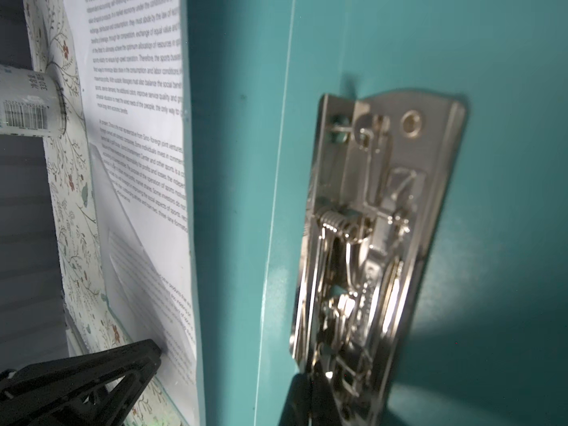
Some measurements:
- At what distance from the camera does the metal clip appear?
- The metal clip sits about 2.6 inches away.
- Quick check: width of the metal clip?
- Just about 1.3 inches.
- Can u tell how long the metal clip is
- Roughly 3.2 inches at its longest.
